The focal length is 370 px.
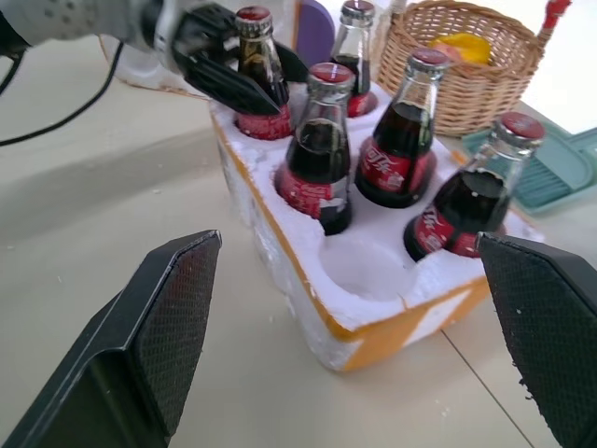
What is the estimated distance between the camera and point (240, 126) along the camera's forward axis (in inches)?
12.47

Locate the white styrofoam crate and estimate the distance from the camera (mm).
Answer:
[308, 280], 226 mm

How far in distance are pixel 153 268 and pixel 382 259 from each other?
0.759ft

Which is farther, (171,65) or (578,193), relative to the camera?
(578,193)

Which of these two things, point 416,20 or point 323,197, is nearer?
point 323,197

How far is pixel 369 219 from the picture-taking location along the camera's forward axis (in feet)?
0.988

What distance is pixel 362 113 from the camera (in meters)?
0.344

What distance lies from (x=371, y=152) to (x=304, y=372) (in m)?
0.185

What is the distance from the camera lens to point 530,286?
7.7 centimetres

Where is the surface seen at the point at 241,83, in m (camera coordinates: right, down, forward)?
(-0.041, -0.108, 0.280)

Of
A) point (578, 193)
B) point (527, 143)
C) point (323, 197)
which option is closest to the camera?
point (527, 143)

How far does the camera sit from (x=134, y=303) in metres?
0.063

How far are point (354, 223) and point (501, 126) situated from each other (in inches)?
5.06

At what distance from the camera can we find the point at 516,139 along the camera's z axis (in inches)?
7.80

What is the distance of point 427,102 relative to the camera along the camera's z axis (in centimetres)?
25.7

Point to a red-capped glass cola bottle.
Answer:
(258, 73)

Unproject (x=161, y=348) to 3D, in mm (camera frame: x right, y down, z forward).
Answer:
(-24, 22, 65)

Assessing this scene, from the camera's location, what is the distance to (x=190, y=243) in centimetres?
8.5

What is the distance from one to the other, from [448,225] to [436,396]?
5.79 inches
